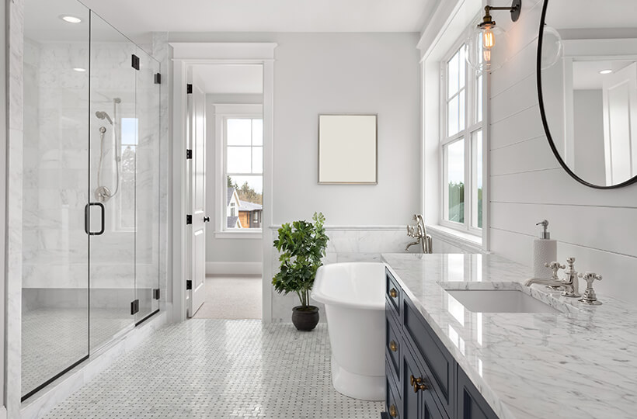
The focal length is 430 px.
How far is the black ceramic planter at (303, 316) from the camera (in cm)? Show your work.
Edges: (291, 318), (319, 318)
Real size ≈ 23.2 cm
Size in the image = 319 - 291 = 28 px
Depth = focal length · real size / size in the image = 430 · 23.2 / 28 = 356.3 cm
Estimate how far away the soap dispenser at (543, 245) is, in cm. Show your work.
Edges: (545, 219), (545, 278)
Real size ≈ 19.5 cm
Size in the image = 278 - 219 = 59 px
Depth = focal length · real size / size in the image = 430 · 19.5 / 59 = 142.1 cm
